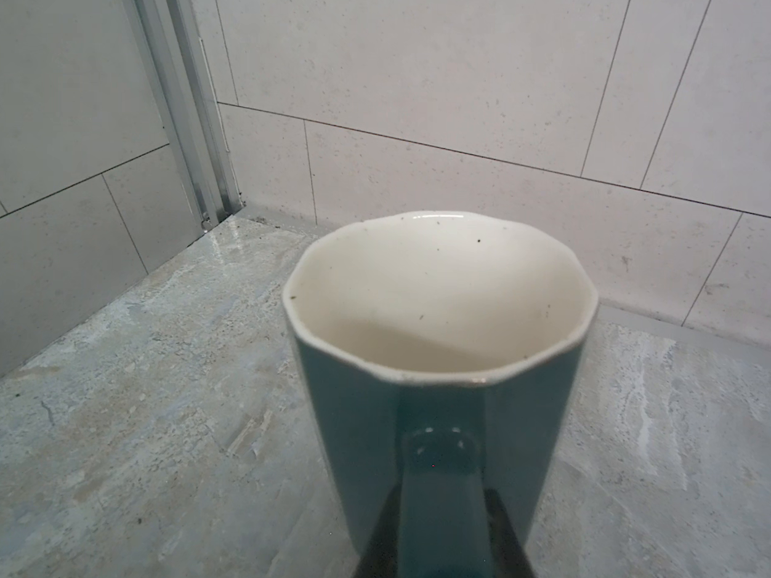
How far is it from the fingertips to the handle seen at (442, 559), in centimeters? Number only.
3
